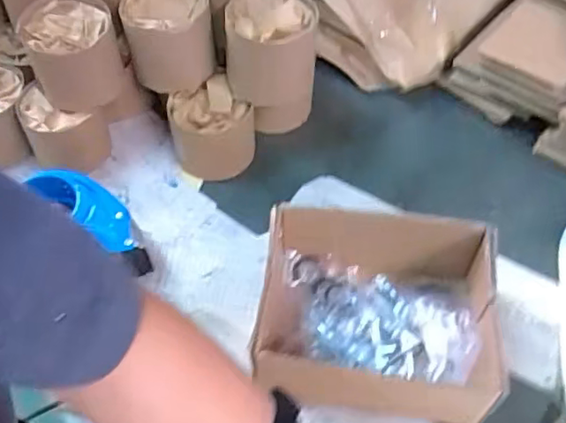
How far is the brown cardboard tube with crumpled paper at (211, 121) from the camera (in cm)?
66.0
